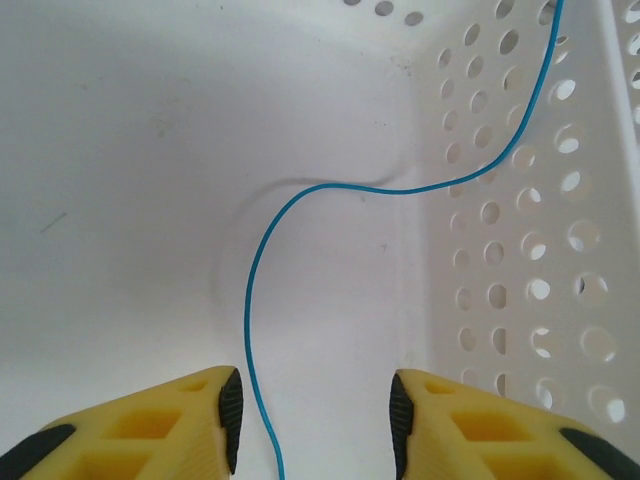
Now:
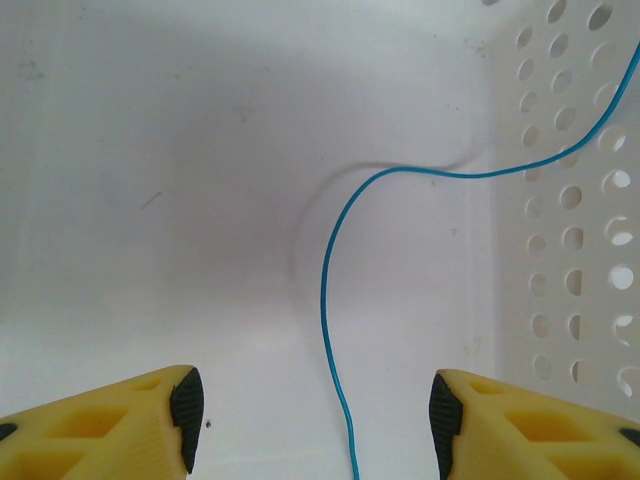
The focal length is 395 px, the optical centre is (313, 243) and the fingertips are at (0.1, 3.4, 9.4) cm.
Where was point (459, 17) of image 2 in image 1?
[384, 35]
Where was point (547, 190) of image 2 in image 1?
[469, 206]
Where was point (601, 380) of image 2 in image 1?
[522, 392]
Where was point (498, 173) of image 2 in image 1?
[426, 189]
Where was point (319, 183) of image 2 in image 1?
[243, 200]
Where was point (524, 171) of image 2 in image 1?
[449, 187]
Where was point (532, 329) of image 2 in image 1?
[460, 343]
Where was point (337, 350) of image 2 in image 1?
[260, 369]
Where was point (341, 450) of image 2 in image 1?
[265, 471]
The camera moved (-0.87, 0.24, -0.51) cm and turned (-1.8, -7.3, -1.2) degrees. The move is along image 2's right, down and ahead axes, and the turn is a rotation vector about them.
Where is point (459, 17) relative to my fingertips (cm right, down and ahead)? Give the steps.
Match in image 1: (384, 35)
Lens distortion: small, but the shift is too small to rely on once the turn is undone
Depth: about 16.7 cm
Right of the camera: about 6.3 cm
Down from the camera: about -9.7 cm
From the fingertips = (right, down, depth) - fingertips = (6.3, -9.7, 16.7) - (0.1, 3.4, 9.4) = (6.2, -13.1, 7.3) cm
Would closing now pinch that exact spot? no
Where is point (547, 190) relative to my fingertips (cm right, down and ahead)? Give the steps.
Match in image 1: (469, 206)
Lens distortion: small, but the shift is too small to rely on once the turn is undone
Depth: about 14.1 cm
Right of the camera = (x - centre x) * depth / focal length = (547 - 313) * 14.1 / 395 = 8.4 cm
Down from the camera = (y - centre y) * depth / focal length = (190 - 243) * 14.1 / 395 = -1.9 cm
From the fingertips = (right, down, depth) - fingertips = (8.4, -1.9, 14.1) - (0.1, 3.4, 9.4) = (8.3, -5.3, 4.7) cm
Would closing now pinch that exact spot? no
